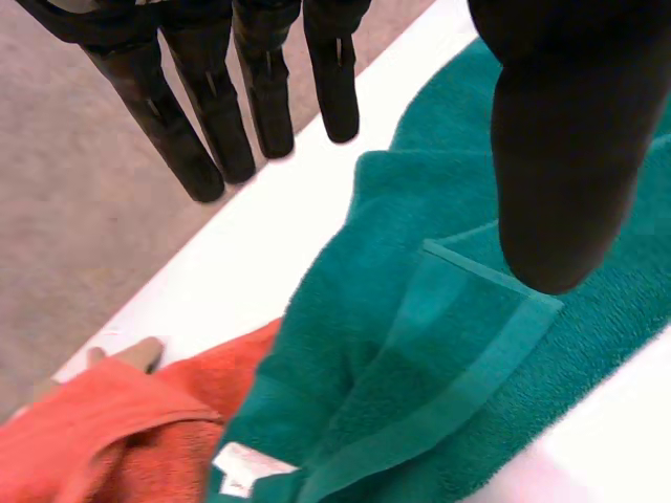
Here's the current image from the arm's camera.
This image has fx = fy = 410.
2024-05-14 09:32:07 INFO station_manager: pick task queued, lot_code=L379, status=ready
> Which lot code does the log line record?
L379
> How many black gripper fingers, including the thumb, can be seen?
Five
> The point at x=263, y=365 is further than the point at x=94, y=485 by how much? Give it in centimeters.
about 8.1 cm
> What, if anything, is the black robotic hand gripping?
Nothing, its fingers are open
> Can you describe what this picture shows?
A black robotic hand is held open above a crumpled green cloth and a red-orange cloth on a white surface, with a brownish floor beyond its edge.
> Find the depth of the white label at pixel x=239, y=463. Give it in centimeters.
about 23.5 cm
